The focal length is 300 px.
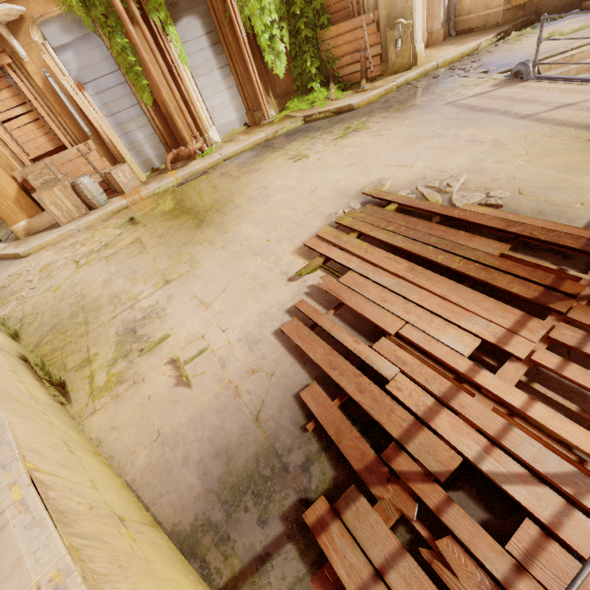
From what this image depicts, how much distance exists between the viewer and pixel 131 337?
13.1ft

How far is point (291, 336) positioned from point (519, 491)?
202 cm

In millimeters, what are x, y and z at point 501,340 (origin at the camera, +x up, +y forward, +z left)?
(-360, 2326, -1625)

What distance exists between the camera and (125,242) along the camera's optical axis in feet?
21.3

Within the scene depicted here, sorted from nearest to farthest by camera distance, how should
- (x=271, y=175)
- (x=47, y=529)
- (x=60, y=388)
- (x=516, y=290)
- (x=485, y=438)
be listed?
(x=47, y=529) < (x=485, y=438) < (x=516, y=290) < (x=60, y=388) < (x=271, y=175)

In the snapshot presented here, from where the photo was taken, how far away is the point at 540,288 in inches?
100

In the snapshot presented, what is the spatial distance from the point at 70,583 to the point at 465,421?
2233mm

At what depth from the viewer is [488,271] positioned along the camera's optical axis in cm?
284

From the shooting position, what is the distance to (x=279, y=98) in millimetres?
10219

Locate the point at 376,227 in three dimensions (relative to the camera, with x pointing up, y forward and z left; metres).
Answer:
(0.90, 3.90, -1.08)

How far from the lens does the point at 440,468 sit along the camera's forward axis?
1867mm

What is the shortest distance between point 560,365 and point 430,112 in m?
6.53

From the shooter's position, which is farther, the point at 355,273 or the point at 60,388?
the point at 60,388

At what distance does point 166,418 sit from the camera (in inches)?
114

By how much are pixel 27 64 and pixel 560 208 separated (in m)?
11.3

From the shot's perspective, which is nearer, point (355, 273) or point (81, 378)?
point (355, 273)

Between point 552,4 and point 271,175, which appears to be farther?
point 552,4

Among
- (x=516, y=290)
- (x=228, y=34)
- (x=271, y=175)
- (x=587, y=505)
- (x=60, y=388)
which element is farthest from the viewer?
(x=228, y=34)

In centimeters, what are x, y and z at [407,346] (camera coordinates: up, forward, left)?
(-45, 258, -99)

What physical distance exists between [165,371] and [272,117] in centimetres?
955

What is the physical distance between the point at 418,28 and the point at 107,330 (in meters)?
11.6

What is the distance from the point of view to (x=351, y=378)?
250 cm

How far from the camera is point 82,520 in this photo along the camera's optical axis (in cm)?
156
